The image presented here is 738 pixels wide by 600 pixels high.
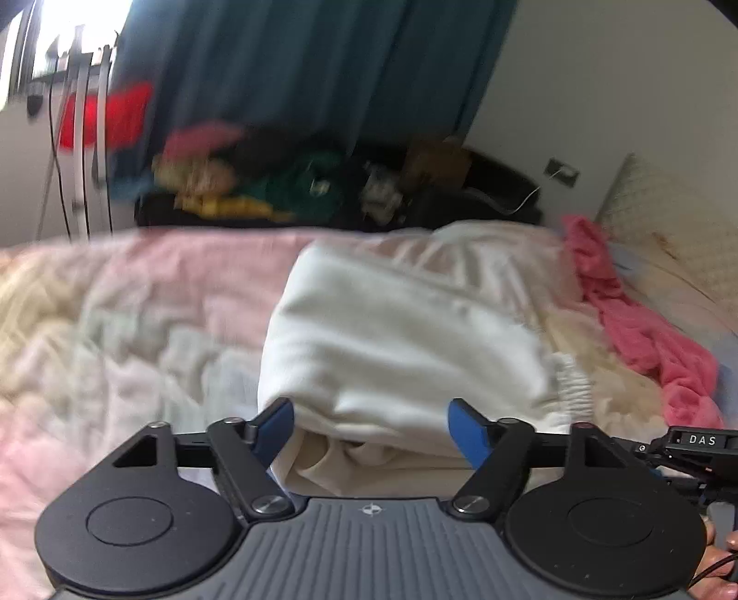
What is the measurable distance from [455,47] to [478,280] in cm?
161.5

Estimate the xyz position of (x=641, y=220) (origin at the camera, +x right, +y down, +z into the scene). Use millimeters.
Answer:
(1023, -394, 970)

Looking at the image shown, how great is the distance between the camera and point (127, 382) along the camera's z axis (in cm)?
27.0

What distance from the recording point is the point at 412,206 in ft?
3.848

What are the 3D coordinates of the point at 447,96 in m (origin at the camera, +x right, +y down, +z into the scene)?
(0.406, -1.236, 1.544)

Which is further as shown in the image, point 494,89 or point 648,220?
point 494,89

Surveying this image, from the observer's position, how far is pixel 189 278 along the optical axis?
386 millimetres

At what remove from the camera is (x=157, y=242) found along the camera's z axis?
40.4 cm

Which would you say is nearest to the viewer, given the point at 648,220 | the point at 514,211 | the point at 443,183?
the point at 648,220

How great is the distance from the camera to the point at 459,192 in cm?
113.9

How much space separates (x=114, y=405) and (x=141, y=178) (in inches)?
46.16

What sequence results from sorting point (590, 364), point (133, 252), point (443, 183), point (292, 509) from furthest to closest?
point (443, 183) → point (590, 364) → point (133, 252) → point (292, 509)

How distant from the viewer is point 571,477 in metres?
0.064

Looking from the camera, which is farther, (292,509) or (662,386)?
(662,386)

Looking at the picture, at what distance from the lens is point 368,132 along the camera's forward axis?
60.02 inches

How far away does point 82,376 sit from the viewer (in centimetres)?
25.1

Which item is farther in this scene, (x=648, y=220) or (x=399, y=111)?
(x=399, y=111)

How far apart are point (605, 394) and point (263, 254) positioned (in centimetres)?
56.0

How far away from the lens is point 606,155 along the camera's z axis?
1.113 metres

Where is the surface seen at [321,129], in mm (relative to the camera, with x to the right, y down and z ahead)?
(-222, -858, 1338)

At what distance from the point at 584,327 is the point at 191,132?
55.19 inches

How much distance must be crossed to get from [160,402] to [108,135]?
103.4 cm

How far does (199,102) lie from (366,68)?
763mm
